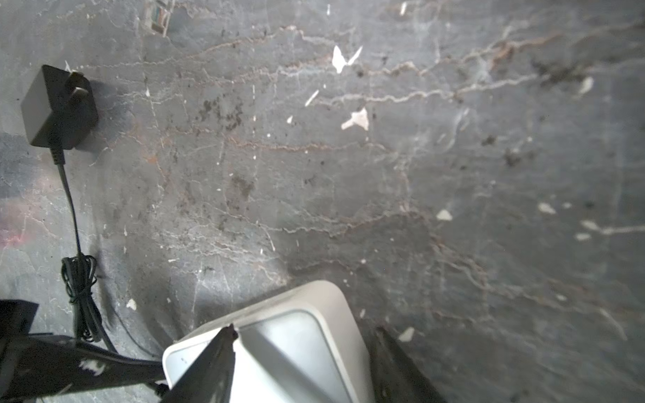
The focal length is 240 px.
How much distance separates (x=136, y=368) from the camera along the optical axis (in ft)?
0.398

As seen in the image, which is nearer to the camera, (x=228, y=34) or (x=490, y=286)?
(x=490, y=286)

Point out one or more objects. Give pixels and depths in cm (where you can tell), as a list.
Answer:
- clear network connector (158, 13)
- black power adapter (58, 105): 15.3 cm
- thin cable (79, 273)

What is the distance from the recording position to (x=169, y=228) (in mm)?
143

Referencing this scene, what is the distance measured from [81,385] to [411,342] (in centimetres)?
15.0

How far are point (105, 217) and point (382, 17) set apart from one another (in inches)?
8.69

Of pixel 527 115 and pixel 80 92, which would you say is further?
pixel 80 92

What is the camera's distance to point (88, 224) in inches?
7.17

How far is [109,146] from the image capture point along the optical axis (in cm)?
16.4

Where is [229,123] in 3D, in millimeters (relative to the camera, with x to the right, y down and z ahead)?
(-49, -38, 120)

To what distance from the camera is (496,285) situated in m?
0.082

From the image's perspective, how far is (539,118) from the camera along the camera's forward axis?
0.249ft

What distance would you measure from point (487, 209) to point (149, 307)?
20.2 centimetres

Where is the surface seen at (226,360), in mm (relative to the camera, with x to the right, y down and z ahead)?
(-33, 51, 78)

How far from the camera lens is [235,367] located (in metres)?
0.096

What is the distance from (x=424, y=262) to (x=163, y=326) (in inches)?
6.58

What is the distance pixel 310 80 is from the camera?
0.335 feet
